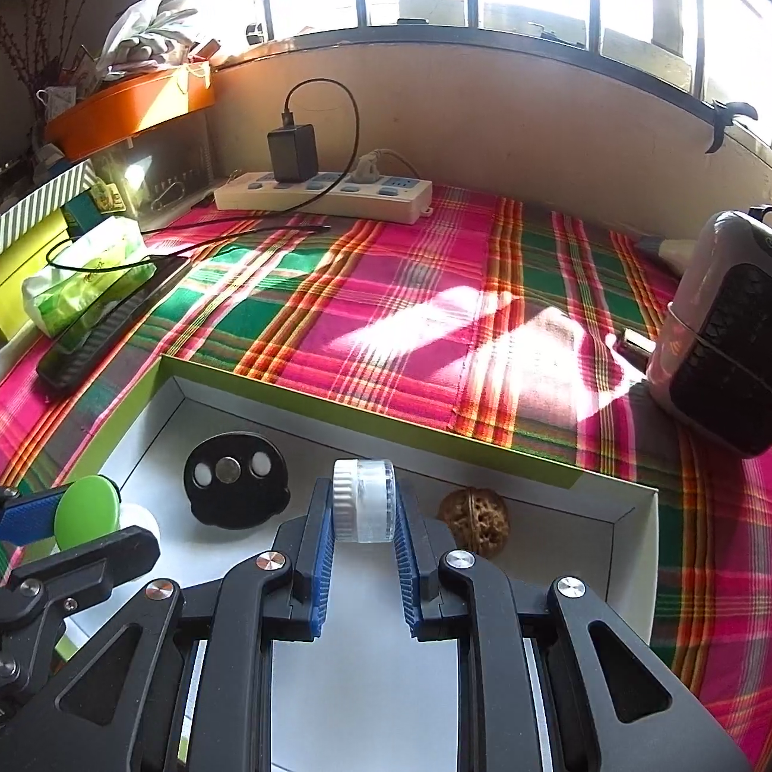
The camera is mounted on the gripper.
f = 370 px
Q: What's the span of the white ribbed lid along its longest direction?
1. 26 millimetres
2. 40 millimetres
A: 1
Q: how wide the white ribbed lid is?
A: 19 millimetres
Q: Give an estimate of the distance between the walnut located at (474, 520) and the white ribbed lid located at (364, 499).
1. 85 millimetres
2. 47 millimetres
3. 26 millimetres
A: 2
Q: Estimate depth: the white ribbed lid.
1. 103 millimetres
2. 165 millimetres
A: 1
